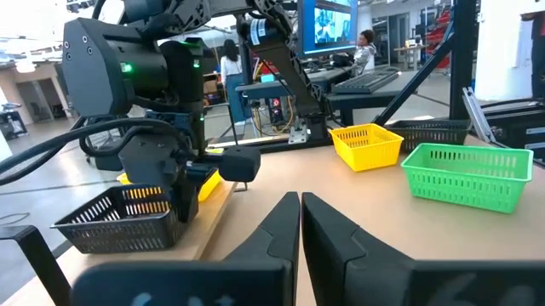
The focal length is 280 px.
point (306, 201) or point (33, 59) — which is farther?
point (33, 59)

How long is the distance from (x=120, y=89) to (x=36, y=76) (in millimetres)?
5317

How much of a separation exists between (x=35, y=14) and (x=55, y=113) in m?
1.423

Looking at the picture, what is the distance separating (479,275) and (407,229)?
1.490 feet

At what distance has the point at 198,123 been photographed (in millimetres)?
311

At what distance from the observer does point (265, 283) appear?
0.035 m

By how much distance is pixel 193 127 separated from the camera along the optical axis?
0.998 ft

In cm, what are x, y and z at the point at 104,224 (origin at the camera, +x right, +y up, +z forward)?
(-22.6, -9.1, 36.2)

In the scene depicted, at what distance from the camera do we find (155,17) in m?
0.251

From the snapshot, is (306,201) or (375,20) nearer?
(306,201)

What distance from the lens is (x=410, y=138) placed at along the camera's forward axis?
28.26 inches

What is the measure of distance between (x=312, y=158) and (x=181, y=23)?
0.567 m

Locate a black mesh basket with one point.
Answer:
(119, 218)

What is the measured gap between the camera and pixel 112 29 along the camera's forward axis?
225mm

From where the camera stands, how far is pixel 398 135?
0.733 metres

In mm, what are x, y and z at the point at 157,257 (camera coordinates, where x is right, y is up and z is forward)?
(-156, -136, 365)

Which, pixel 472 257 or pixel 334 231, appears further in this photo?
pixel 472 257

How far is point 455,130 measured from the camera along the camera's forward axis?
636 mm
